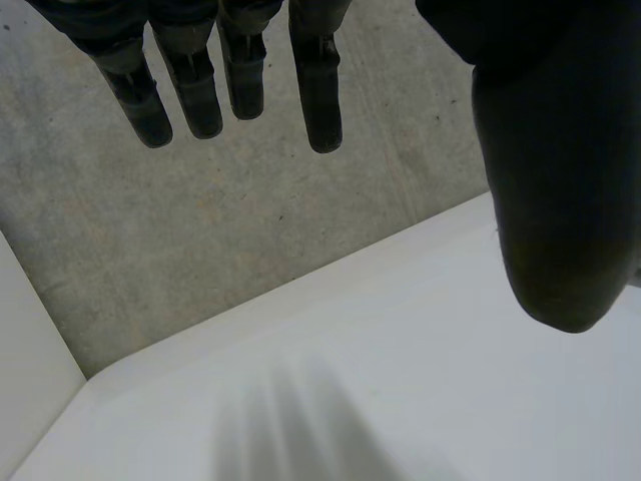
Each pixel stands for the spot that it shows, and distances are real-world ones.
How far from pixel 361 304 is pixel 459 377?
0.587ft

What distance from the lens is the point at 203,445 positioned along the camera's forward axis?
28.0cm

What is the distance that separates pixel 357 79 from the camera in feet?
2.03

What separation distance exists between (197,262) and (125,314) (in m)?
0.13

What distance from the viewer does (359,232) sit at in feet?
2.13

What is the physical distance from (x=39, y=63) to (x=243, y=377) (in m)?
0.50

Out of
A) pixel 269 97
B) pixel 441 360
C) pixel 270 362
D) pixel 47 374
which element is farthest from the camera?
pixel 269 97

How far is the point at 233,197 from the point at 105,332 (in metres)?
0.27

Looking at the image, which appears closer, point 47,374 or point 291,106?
point 47,374

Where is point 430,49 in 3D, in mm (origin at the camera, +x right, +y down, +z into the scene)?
(178, -319, 641)

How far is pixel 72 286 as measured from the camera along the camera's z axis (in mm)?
561

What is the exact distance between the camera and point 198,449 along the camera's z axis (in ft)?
0.91

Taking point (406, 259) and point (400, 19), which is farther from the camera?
point (400, 19)

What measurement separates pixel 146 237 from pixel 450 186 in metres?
0.50

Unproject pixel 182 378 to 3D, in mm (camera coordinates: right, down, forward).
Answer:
(-147, 142, 415)

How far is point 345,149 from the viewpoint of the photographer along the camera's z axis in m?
0.63

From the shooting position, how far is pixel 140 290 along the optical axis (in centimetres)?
58.2

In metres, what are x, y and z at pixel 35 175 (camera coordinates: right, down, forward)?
(-0.393, -0.093, 0.535)

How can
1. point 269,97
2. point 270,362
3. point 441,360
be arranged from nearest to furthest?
point 441,360, point 270,362, point 269,97

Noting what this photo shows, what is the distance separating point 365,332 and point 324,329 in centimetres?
5.6

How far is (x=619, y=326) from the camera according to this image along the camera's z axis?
22.2 centimetres

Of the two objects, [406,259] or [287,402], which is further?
[406,259]

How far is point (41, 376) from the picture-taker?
1.542ft
